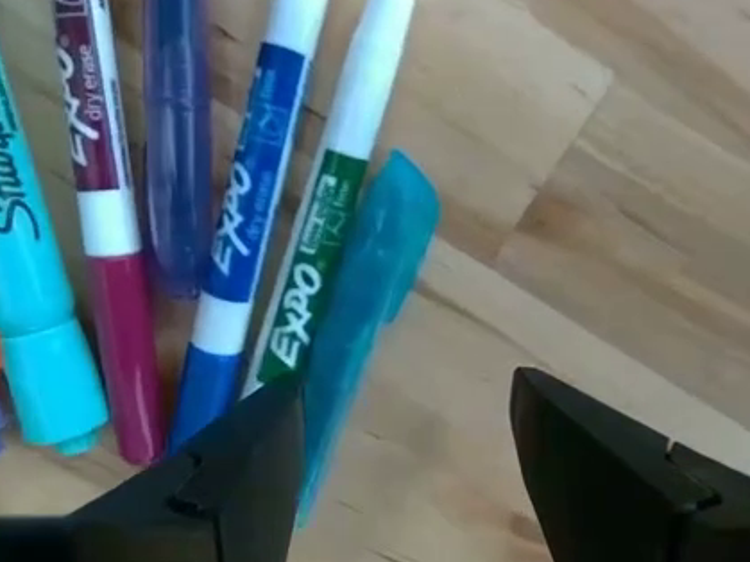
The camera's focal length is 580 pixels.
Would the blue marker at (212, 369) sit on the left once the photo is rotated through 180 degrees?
no
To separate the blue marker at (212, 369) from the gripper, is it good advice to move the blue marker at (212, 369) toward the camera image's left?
yes
